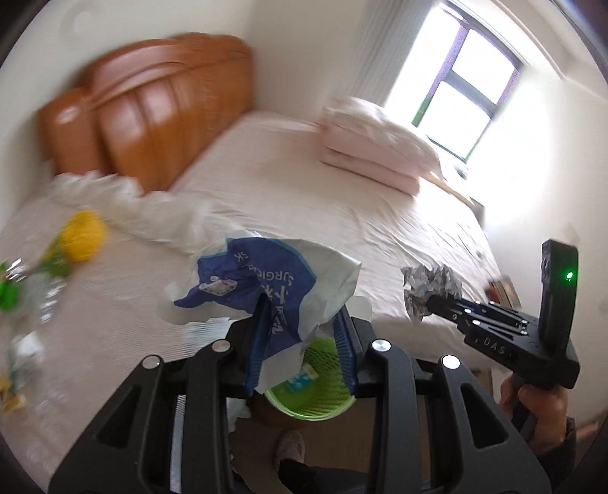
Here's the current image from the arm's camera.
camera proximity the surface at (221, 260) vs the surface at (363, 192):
The surface at (221, 260).
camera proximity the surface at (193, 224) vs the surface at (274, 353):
The surface at (274, 353).
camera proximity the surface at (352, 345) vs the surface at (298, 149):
The surface at (352, 345).
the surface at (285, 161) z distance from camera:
44.6 inches.
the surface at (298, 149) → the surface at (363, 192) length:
17.6 inches.
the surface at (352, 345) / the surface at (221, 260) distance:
3.2 inches.
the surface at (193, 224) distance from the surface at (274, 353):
10.9 inches.
